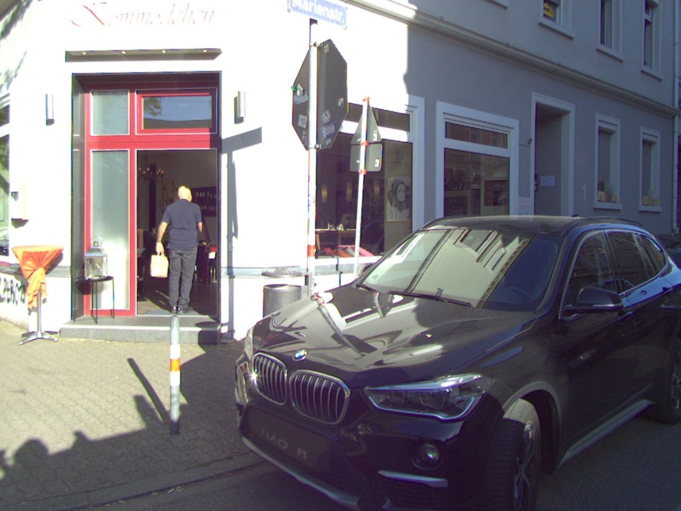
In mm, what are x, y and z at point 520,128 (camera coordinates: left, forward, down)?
(-3396, 10675, -2358)

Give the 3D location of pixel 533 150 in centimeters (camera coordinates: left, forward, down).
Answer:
(-378, 1110, -200)

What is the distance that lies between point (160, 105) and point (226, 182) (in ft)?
9.10

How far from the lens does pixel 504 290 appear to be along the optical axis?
553 centimetres

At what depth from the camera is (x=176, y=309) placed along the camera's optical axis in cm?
727

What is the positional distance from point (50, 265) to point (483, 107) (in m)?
7.50

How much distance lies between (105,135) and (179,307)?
253cm

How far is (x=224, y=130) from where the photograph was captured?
6535 mm

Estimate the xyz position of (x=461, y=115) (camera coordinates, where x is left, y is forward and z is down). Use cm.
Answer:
(-203, 940, -231)

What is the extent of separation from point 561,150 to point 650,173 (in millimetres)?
4696

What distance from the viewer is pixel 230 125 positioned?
6562mm

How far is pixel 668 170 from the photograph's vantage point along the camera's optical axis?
16.0 meters

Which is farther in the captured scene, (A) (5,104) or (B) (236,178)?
(A) (5,104)

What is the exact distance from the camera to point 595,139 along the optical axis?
1290 centimetres

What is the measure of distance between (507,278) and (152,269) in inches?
175

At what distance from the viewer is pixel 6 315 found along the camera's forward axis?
7.17 meters

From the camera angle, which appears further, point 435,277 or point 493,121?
point 493,121

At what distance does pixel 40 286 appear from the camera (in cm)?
617

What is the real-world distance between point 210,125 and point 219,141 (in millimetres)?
383

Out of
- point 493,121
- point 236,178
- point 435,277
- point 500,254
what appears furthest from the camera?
point 493,121

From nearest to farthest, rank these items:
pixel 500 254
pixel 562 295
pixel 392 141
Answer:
1. pixel 562 295
2. pixel 500 254
3. pixel 392 141

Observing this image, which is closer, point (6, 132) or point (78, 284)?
point (78, 284)

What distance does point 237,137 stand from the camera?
259 inches
